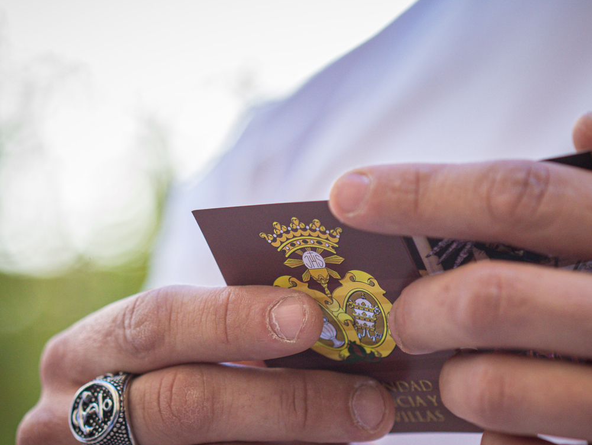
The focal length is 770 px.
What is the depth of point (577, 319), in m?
0.146
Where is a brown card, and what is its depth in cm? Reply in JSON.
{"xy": [357, 287], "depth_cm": 18.4}
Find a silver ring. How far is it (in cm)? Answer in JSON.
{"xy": [105, 421], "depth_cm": 20.3}
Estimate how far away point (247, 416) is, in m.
0.198
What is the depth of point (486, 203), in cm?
15.0
